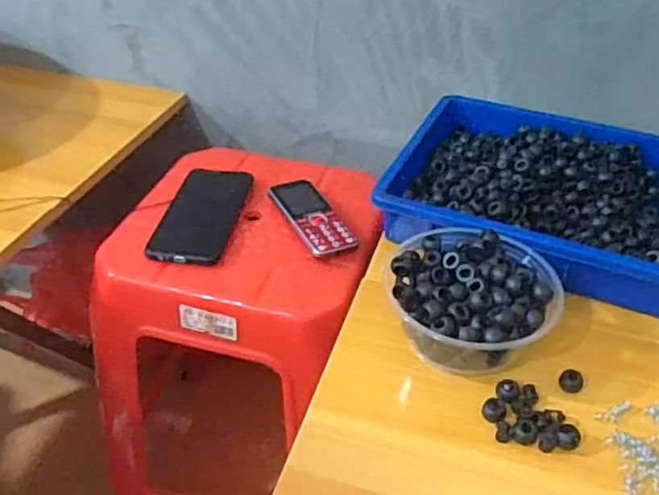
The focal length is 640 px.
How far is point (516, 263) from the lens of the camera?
1.662 ft

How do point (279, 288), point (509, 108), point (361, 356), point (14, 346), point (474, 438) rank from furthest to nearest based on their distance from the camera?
point (14, 346)
point (509, 108)
point (279, 288)
point (361, 356)
point (474, 438)

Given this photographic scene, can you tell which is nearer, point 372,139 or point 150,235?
point 150,235

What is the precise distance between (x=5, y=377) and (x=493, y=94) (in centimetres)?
91.8

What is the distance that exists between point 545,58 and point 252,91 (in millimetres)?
378

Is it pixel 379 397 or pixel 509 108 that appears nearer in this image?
pixel 379 397

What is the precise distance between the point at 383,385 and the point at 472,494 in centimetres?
10.5

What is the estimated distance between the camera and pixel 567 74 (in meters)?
0.72

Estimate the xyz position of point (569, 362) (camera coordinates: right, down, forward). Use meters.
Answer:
(0.191, 0.091, 0.509)

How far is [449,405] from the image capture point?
0.48 metres

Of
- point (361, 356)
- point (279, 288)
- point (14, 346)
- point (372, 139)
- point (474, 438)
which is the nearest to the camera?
point (474, 438)

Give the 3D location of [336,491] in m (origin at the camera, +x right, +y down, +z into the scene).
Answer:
(0.005, 0.161, 0.422)

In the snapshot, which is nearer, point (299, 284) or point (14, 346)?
point (299, 284)

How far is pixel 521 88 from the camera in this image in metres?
0.74

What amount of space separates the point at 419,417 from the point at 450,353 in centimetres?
5.4

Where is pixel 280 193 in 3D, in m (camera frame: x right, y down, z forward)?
(-0.056, -0.062, 0.727)

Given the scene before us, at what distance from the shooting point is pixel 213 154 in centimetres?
82.6

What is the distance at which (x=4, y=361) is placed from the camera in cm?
109.2

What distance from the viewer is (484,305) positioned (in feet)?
1.56

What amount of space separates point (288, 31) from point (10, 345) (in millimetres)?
706

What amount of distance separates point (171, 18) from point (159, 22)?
0.79 inches

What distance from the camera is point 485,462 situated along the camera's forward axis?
447 millimetres

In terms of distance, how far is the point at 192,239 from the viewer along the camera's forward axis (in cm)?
66.4
